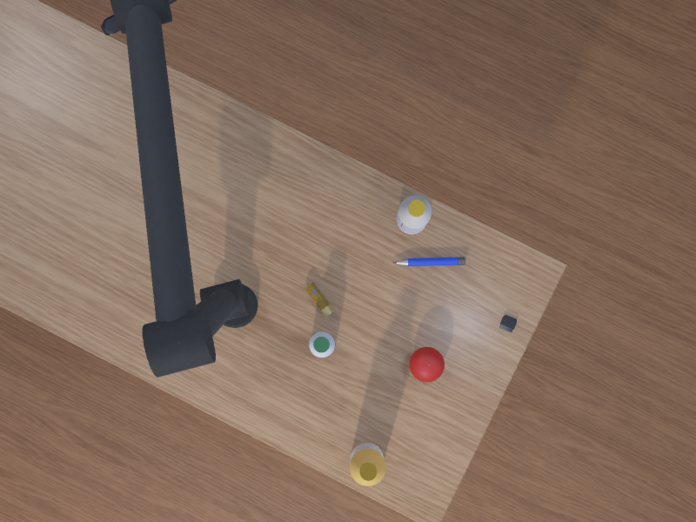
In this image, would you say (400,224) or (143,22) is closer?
(143,22)

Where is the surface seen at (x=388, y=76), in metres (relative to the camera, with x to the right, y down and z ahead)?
(0.118, -0.540, 2.762)

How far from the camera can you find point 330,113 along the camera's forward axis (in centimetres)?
275.3

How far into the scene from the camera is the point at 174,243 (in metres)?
1.180

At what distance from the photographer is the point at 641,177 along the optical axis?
8.960 feet

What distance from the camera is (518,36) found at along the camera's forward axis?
2.769 metres

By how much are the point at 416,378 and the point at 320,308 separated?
228mm

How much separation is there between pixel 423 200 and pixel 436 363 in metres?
0.308

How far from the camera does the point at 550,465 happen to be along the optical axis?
2.661 meters

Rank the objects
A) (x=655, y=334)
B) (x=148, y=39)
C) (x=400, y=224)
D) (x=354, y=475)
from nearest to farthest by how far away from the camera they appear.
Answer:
(x=148, y=39)
(x=354, y=475)
(x=400, y=224)
(x=655, y=334)

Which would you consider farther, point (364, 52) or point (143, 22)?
point (364, 52)

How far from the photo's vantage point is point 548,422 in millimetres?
2672

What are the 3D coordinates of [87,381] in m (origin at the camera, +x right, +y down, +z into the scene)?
(-0.742, 0.343, 2.690)

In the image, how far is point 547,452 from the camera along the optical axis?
2.664 m

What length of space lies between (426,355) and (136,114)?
776 millimetres

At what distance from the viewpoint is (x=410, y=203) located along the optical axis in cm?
174.1

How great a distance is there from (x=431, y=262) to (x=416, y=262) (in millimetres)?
29
